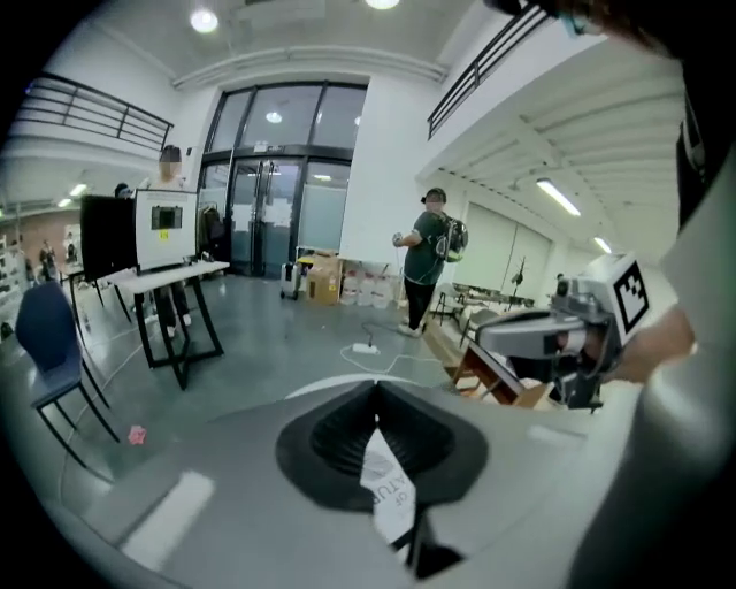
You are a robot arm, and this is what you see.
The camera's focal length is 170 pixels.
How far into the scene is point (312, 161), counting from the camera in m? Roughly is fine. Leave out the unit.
2.9
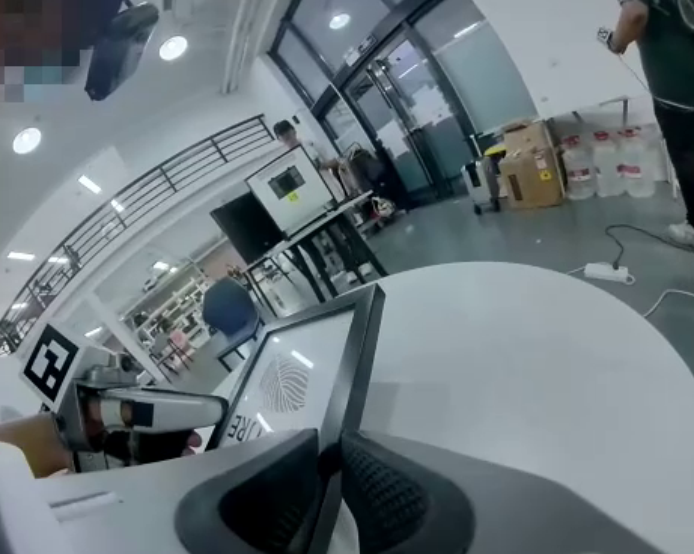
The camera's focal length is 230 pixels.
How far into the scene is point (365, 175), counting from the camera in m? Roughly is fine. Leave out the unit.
4.0
